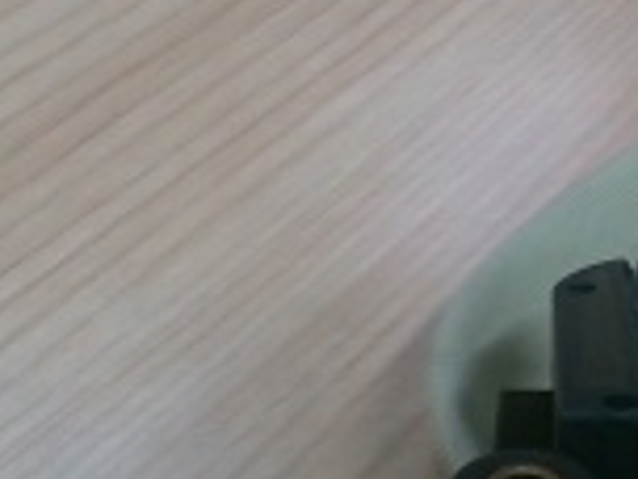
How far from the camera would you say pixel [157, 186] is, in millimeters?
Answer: 141 mm
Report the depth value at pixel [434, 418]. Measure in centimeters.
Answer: 11.6 cm
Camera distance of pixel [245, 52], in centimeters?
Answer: 15.2 cm
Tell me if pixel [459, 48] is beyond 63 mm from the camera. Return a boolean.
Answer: true
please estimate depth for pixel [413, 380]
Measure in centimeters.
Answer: 12.0 cm
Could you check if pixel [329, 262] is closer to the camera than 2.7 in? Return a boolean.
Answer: false
